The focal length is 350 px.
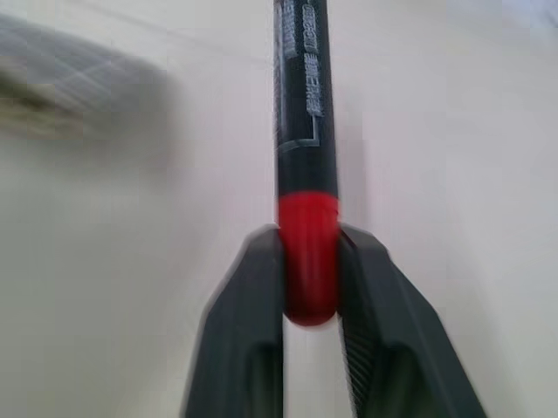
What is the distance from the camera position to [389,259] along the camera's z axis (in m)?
0.075

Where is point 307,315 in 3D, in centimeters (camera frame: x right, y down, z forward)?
(0.7, 2.6, 8.3)

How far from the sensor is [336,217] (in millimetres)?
94

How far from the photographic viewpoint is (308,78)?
10.1cm

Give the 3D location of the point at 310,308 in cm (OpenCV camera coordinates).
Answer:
(0.8, 2.4, 8.3)

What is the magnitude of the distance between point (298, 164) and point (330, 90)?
29 mm

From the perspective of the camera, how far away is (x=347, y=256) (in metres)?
0.080

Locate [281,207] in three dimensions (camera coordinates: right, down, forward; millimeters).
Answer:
(1, 0, 95)

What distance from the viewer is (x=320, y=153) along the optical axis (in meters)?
0.096

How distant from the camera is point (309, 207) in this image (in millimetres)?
91

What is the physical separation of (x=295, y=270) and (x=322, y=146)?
0.118 ft

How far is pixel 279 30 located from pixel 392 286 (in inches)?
3.36

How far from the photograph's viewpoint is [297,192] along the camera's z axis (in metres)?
0.093

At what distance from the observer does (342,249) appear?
8.3cm

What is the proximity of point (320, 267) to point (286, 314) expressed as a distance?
1.5 cm

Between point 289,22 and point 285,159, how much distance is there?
1.77 inches

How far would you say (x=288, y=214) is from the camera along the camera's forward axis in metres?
0.092

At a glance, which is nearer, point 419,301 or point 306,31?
point 419,301

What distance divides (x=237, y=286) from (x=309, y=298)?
0.023 m
